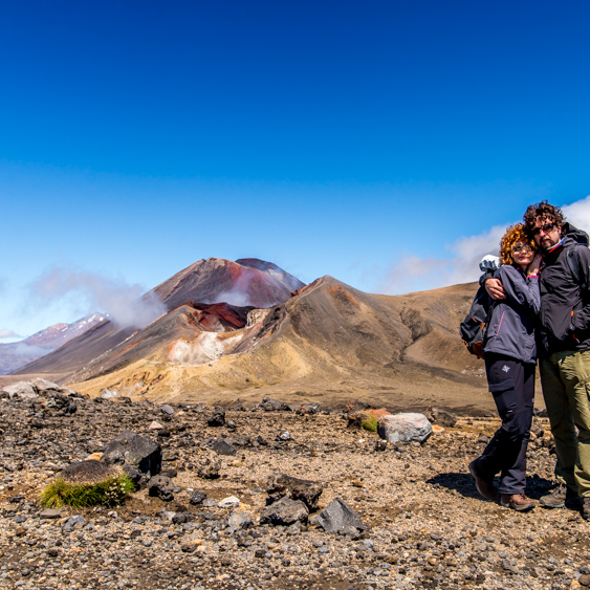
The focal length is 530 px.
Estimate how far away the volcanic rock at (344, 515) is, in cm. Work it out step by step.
Opposite edges: (326, 506), (356, 538)
Actual size ≈ 32.0 cm
Size in pixels = sqrt((356 - 326)^2 + (538 - 506)^2) = 44 px
Depth = focal length * actual size / size in pixels = 530 * 32.0 / 44 = 385.5 cm
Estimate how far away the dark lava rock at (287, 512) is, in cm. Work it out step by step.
Opposite edges: (259, 519), (307, 508)
Actual size ≈ 36.6 cm
Size in pixels = sqrt((307 - 259)^2 + (519 - 508)^2) = 49 px
Depth = focal length * actual size / size in pixels = 530 * 36.6 / 49 = 395.9 cm
